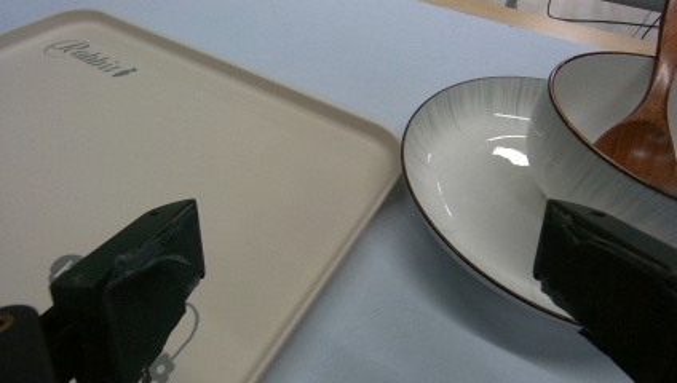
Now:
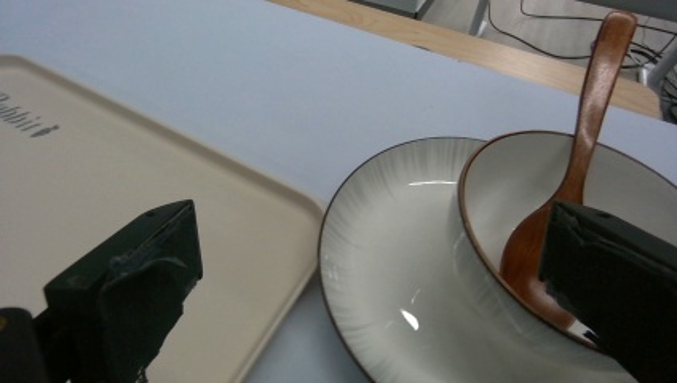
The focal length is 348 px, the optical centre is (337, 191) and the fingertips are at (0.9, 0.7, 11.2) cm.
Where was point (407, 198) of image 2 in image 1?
[474, 133]
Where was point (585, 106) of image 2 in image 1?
[666, 31]
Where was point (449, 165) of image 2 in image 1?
[514, 102]
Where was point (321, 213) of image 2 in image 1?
[396, 137]
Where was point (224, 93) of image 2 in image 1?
[288, 44]
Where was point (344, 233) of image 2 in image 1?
[419, 154]
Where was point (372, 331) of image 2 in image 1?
[459, 235]
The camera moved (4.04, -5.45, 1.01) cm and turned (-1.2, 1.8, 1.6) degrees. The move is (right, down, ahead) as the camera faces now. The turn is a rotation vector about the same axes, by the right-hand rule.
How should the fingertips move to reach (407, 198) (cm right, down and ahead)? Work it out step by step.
In image 1: (474, 133)
Lens distortion: small
Without the rotation = (474, 133) rotated by (1.2, -1.8, -1.6) degrees = (460, 123)
Disparity in y = 123 − 198 = -75 px
Pixels from centre = 123 − 191 = -68 px
Depth = (focal length × move down − pixels from centre × move ahead) / disparity = (348 × (-5.45) − (-68) × 1.01) / (-75) = (-1896.6 − (-68.68)) / (-75) = -1827.92 / (-75) = 24.4 cm
Right of the camera = (x − centre x) × depth / focal length = (407 − 337) × 24.4 / 348 = 4.9 cm
Down from the camera = (y − centre y) × depth / focal length = (198 − 191) × 24.4 / 348 = 0.5 cm
From the fingertips = (right, down, depth) − fingertips = (4.9, 0.5, 24.4) − (0.9, 0.7, 11.2) = (4.0, -0.2, 13.2) cm
Would the fingertips close on that exact spot? no
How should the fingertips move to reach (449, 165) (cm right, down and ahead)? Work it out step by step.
In image 1: (514, 102)
Lens distortion: small
Without the rotation = (514, 102) rotated by (1.2, -1.8, -1.6) degrees = (499, 91)
Disparity in y = 91 − 165 = -74 px
Pixels from centre = 91 − 191 = -100 px
Depth = (focal length × move down − pixels from centre × move ahead) / disparity = (348 × (-5.45) − (-100) × 1.01) / (-74) = (-1896.6 − (-101)) / (-74) = -1795.6 / (-74) = 24.3 cm
Right of the camera = (x − centre x) × depth / focal length = (449 − 337) × 24.3 / 348 = 7.8 cm
Down from the camera = (y − centre y) × depth / focal length = (165 − 191) × 24.3 / 348 = -1.8 cm
From the fingertips = (right, down, depth) − fingertips = (7.8, -1.8, 24.3) − (0.9, 0.7, 11.2) = (6.9, -2.5, 13.1) cm
Would the fingertips close on that exact spot? no
